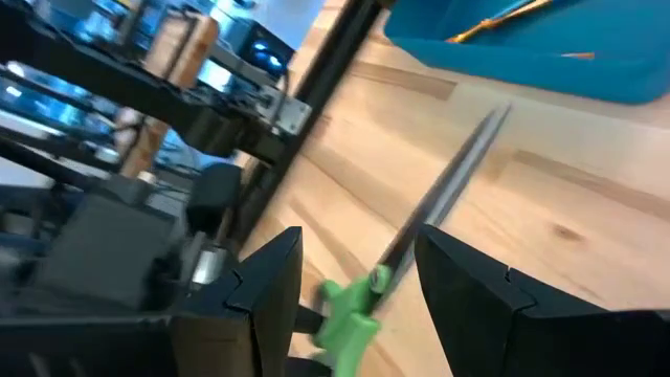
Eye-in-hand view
Operator: Do we move right or left to line up with the blue tray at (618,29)? Tell me briefly.
Robot: Easy: right.
Operator: How much farther forward along the gripper's axis is the blue tray than the fingertips? Tell me briefly.
Robot: The blue tray is 197 millimeters ahead.
